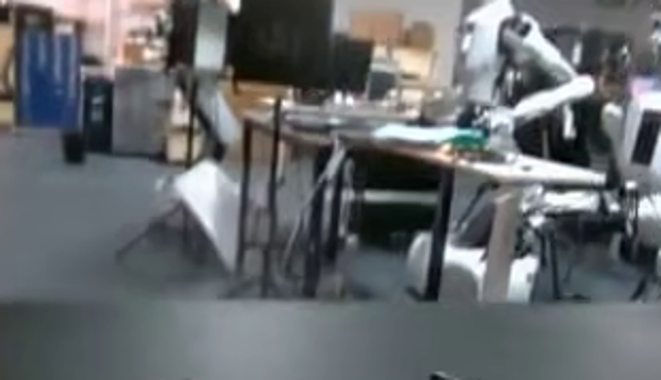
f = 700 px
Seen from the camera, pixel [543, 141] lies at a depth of 3.11m.
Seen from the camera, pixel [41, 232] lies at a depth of 3.61m.
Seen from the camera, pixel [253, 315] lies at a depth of 0.62m.
